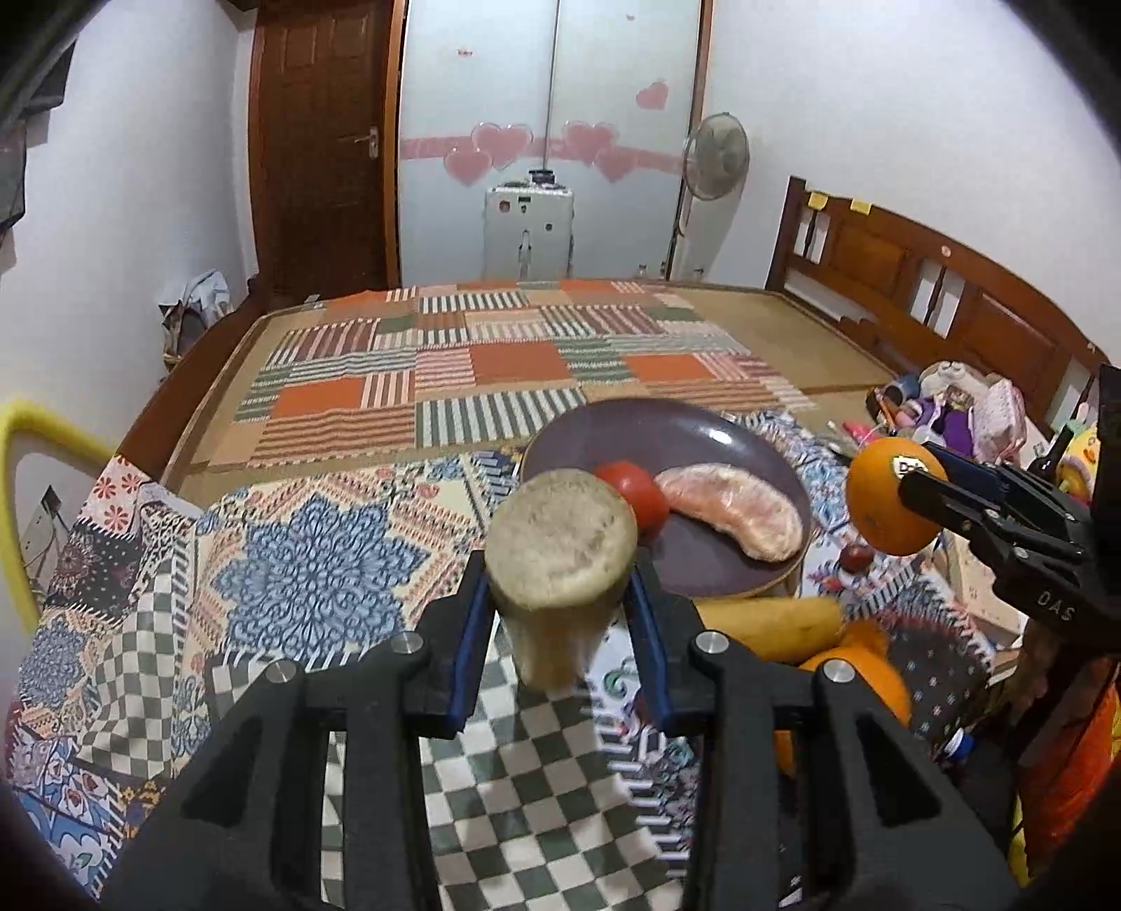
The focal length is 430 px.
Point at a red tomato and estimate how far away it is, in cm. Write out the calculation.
Location: (628, 478)
Edges: (613, 462), (661, 524)
Apparent size = sqrt((661 - 613)**2 + (524 - 462)**2) = 78 px
Actual size ~ 4.3 cm
Distance = focal length * actual size / apparent size = 430 * 4.3 / 78 = 23.7 cm
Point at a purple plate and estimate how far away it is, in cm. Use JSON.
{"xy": [659, 434], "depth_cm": 33.0}
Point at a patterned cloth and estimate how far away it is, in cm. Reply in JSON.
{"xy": [309, 570], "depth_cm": 22.3}
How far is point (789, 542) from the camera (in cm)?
22.1
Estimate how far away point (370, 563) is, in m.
0.235
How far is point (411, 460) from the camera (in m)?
0.589
